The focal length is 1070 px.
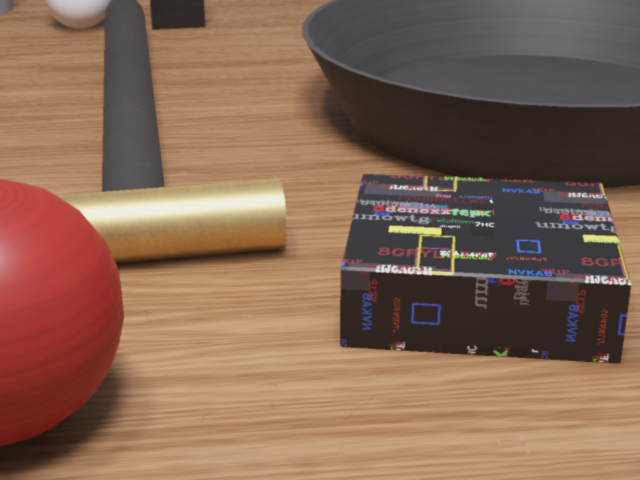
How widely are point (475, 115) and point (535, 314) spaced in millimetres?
128

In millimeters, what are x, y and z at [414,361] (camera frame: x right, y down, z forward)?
(30, 38, 339)

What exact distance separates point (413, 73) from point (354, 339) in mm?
286

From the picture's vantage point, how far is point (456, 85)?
0.578 meters

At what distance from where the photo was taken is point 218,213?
0.391 meters

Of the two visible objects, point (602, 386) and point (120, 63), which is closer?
point (602, 386)

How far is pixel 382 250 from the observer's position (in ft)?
1.127

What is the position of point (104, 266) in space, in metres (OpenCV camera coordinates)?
(-0.058, 0.007, 0.290)

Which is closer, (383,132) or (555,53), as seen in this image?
(383,132)

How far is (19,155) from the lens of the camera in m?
0.501

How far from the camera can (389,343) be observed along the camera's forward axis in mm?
343

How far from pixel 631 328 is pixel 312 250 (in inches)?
4.79

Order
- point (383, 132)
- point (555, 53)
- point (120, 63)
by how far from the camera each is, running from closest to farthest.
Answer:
point (383, 132)
point (120, 63)
point (555, 53)

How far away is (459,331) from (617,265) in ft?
0.174

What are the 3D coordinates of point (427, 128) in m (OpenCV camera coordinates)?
(0.046, -0.048, 0.458)

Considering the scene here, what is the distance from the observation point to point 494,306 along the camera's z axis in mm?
332

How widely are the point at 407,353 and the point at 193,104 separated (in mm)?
264

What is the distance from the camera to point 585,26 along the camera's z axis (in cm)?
62.2

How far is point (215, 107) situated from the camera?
56.0cm

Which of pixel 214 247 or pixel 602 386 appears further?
pixel 214 247

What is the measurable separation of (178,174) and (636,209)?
197 millimetres

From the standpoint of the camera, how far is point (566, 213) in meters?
0.368

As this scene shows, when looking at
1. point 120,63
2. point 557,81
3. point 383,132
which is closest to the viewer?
point 383,132
